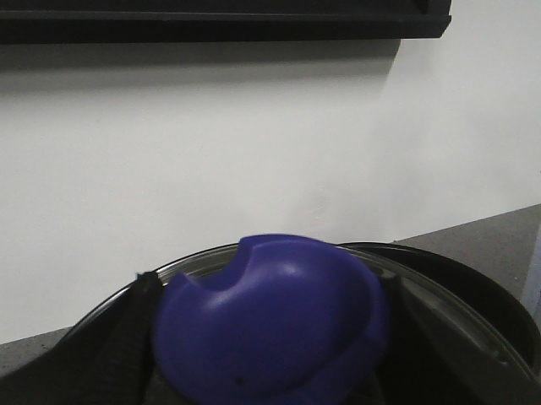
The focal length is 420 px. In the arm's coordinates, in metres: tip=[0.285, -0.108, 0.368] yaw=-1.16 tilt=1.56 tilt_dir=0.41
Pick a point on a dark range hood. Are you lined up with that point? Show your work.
Dark range hood: at (29, 21)
Spot straight below the gripper: (269, 303)
Offset right in the picture ≈ -0.169 m
Offset up in the picture ≈ 0.232 m
Picture right, in the arm's axes = (cos(yaw), sin(yaw)) = (cos(-1.16), sin(-1.16)) = (0.399, -0.917)
Picture up, in the arm's axes = (-sin(yaw), cos(yaw)) = (0.917, 0.399)
Move = offset right · picture right + offset up · picture up = -0.169 · (0.399, -0.917) + 0.232 · (0.917, 0.399) = (0.145, 0.248) m
Target = tip + move = (0.285, -0.108) + (0.145, 0.248) = (0.430, 0.140) m
Distance to move = √(0.145² + 0.248²) = 0.287 m
Lined up (within 0.02 m)? 0.287 ≥ 0.02, so no
